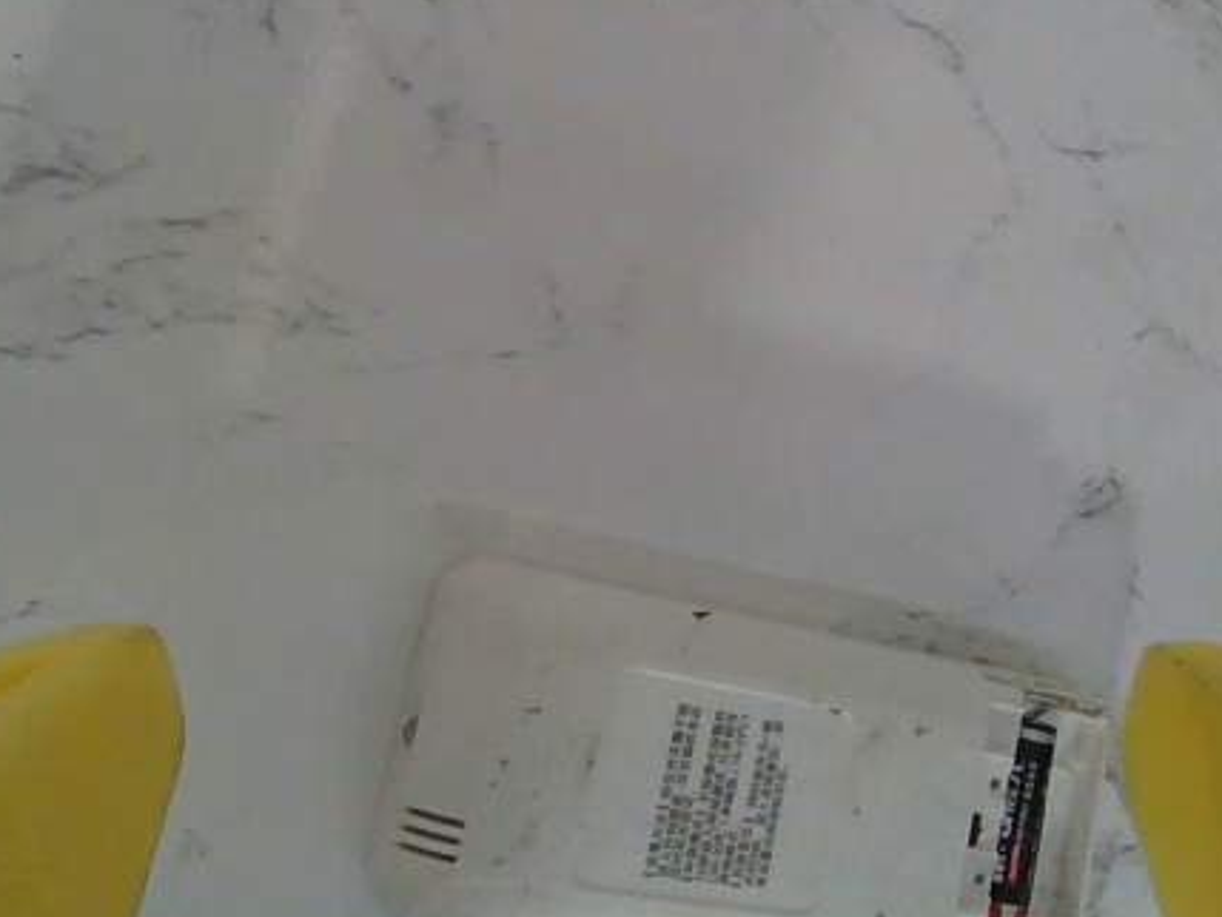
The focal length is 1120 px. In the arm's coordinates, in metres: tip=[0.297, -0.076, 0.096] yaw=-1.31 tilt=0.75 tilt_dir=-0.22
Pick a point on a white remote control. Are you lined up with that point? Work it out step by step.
White remote control: at (705, 807)
Spot straight below the gripper: (445, 607)
Error right in the image: about 0.038 m
Error up in the image: about -0.030 m
Image right, in the arm's axes = (cos(yaw), sin(yaw)) = (cos(-1.31), sin(-1.31)) = (0.258, -0.966)
Image up, in the arm's axes = (-sin(yaw), cos(yaw)) = (0.966, 0.258)
Move = error right * image right + error up * image up = 0.038 * (0.258, -0.966) + (-0.030) * (0.966, 0.258) = (-0.019, -0.044) m
New position = tip + move = (0.297, -0.076) + (-0.019, -0.044) = (0.278, -0.120) m
Length of the move = sqrt((-0.019)^2 + (-0.044)^2) = 0.048 m
Lined up (within 0.02 m)? 0.048 >= 0.02, so no
